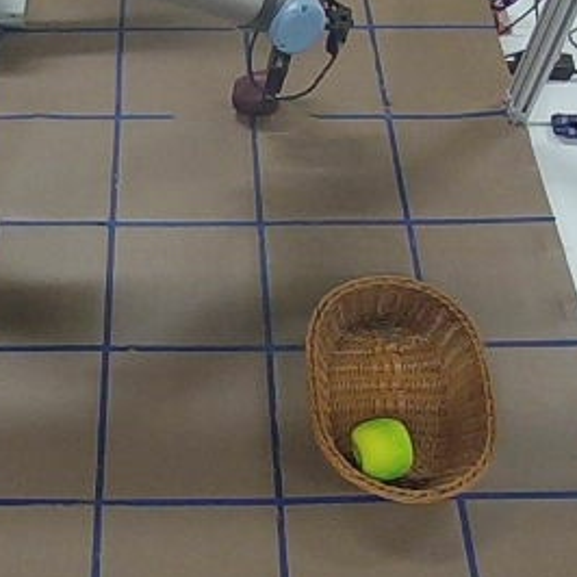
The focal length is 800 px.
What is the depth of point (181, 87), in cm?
146.0
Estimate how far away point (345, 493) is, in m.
1.06
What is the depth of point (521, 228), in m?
1.29
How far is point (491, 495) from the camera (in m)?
1.06
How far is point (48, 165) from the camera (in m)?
1.36
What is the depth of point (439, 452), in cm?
107.9
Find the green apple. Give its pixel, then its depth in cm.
(382, 447), 99.8 cm
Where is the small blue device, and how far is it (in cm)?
(562, 124), 149.9 cm
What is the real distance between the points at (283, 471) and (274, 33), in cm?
57.3
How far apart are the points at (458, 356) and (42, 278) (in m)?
0.63
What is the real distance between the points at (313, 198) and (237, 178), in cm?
13.2
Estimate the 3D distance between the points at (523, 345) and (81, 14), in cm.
104.4
